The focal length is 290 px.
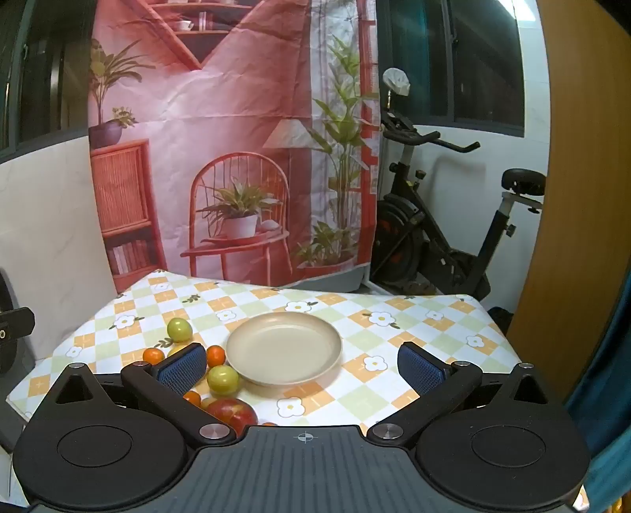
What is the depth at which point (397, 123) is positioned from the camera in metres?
1.327

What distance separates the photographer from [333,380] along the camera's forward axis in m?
0.437

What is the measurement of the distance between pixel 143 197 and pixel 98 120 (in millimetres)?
327

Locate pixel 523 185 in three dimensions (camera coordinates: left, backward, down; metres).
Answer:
(-0.810, -0.814, -0.331)

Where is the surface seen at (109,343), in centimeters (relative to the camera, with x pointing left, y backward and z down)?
(39.1, -49.4, 13.7)

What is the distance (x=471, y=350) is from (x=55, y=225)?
4.945ft

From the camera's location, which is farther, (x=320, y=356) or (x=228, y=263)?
(x=228, y=263)

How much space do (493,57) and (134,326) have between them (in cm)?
193.6

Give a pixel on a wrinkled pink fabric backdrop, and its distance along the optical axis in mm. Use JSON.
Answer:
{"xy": [220, 130], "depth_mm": 932}

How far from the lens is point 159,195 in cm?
90.6

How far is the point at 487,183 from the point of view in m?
1.217

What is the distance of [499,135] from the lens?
3.538 feet

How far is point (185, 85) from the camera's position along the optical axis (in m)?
0.798

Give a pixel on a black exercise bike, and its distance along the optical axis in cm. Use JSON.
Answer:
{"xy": [437, 236], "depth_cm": 127.2}

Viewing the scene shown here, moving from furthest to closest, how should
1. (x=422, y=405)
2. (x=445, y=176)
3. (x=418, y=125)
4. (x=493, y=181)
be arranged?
1. (x=418, y=125)
2. (x=445, y=176)
3. (x=493, y=181)
4. (x=422, y=405)

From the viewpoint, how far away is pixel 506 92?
101.1 centimetres

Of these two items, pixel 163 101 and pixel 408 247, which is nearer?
pixel 163 101

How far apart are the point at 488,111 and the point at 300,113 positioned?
3.398 ft

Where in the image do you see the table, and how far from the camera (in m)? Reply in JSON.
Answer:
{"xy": [414, 316], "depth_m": 0.595}

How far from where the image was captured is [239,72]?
87.1 cm
